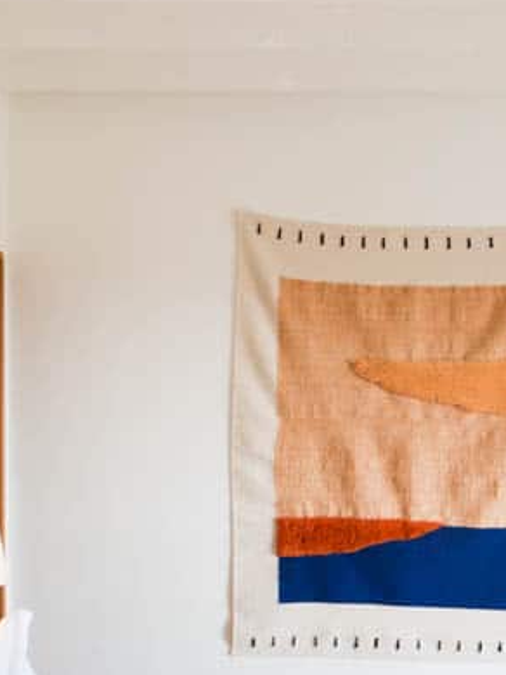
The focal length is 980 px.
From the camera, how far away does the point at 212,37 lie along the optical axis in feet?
9.14

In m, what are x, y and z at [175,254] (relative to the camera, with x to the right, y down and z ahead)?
(-0.25, -0.27, 3.34)

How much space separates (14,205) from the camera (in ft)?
11.2

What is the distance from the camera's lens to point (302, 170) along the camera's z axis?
130 inches

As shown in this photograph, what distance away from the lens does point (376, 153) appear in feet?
10.8

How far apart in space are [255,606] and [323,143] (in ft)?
5.08

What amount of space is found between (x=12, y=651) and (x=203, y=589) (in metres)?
1.22

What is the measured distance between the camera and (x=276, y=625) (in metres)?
3.19

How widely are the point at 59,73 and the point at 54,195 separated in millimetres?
390

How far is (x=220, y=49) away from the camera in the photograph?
2905 mm

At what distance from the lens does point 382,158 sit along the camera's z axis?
10.8 ft

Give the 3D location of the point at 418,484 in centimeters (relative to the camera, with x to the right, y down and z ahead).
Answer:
(55, 48, 316)

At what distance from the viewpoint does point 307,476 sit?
10.5 feet

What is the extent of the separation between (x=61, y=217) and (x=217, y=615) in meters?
1.43

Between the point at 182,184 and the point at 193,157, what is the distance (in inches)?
3.8

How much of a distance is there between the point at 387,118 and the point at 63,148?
1075 millimetres

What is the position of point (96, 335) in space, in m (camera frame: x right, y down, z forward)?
(-0.52, 0.00, 3.35)

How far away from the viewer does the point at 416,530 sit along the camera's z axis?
10.3ft
